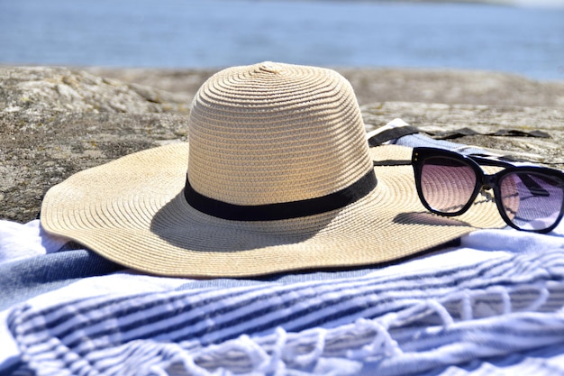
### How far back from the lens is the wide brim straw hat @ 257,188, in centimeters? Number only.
96.3

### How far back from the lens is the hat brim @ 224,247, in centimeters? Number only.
93.1

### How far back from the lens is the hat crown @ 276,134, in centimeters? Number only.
94.6

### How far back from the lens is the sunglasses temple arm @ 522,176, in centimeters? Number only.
92.4

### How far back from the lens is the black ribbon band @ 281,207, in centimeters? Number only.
96.0

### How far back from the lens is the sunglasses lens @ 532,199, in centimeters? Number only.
91.9

